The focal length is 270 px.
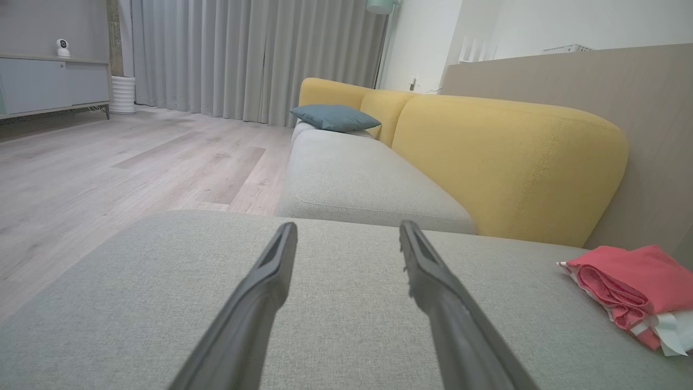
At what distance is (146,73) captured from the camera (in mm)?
3215

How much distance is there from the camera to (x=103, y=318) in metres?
0.243

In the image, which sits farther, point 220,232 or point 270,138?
point 270,138

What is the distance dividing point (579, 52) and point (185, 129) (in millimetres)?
2903

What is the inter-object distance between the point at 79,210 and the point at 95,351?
1.170 meters

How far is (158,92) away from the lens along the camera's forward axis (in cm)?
331.4

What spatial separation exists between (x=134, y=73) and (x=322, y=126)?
3147mm

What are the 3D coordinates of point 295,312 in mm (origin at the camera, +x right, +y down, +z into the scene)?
(-54, 113, 282)

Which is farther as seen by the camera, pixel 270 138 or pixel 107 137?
pixel 270 138

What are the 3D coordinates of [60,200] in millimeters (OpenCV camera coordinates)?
(-1197, -28, 1051)

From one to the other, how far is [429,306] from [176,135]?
9.076 ft

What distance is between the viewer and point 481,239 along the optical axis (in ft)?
1.835

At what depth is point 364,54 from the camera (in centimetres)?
348.1

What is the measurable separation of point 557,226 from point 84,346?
953mm

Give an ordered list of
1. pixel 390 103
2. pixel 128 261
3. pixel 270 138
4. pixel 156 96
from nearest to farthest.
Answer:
pixel 128 261, pixel 390 103, pixel 270 138, pixel 156 96

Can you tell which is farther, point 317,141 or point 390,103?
point 390,103

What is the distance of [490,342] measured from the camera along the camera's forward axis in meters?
0.058

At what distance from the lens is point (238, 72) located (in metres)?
3.338

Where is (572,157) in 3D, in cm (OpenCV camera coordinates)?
(56.0, -12.3, 63.7)

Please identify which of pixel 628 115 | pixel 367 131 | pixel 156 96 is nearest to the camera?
pixel 628 115

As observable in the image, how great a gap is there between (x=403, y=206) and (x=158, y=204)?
3.592 feet

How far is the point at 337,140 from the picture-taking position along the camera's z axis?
1.326 metres

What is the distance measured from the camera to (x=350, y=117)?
5.864ft
